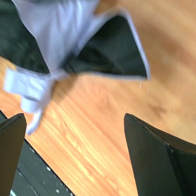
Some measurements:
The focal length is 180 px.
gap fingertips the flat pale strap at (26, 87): 5.2 in
